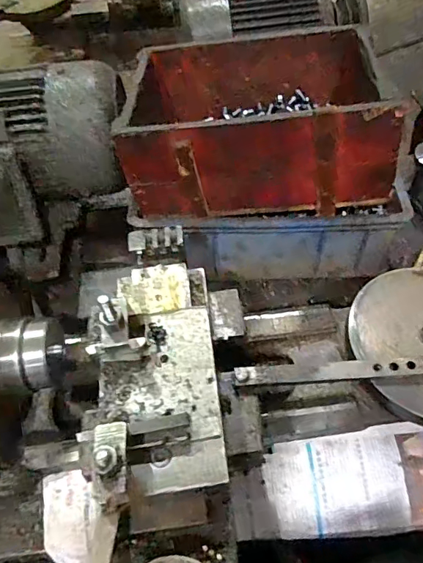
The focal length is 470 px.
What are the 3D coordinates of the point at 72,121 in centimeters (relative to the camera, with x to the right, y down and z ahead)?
(-18.1, -21.0, 60.4)

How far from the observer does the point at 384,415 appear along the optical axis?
1.676ft

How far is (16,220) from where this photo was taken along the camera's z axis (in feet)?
1.982

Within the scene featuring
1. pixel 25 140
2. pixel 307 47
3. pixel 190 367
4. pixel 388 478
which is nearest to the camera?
pixel 190 367

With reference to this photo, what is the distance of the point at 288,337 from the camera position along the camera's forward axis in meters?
0.576

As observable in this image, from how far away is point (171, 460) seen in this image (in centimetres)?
41.9

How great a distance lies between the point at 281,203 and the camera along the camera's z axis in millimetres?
637

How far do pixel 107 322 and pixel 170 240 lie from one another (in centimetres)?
17.5

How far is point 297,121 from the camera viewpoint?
1.780 ft

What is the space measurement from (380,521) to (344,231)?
0.366 meters

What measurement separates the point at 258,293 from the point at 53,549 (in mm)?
423

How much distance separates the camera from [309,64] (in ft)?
2.369

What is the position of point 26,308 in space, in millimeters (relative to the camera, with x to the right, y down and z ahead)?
(-284, 40, 728)

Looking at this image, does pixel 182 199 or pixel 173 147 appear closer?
pixel 173 147

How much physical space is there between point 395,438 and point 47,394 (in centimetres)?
41.9

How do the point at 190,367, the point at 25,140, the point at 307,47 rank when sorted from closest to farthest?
the point at 190,367, the point at 25,140, the point at 307,47

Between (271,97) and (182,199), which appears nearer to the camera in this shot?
(182,199)

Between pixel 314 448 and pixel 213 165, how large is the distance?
371 millimetres

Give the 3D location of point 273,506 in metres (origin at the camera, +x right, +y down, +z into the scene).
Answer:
(0.072, 0.261, 0.556)

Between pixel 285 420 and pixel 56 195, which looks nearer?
pixel 285 420

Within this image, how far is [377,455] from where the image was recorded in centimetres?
56.0

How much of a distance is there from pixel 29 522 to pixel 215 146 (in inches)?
20.10

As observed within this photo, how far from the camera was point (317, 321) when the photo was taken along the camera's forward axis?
57.6 centimetres
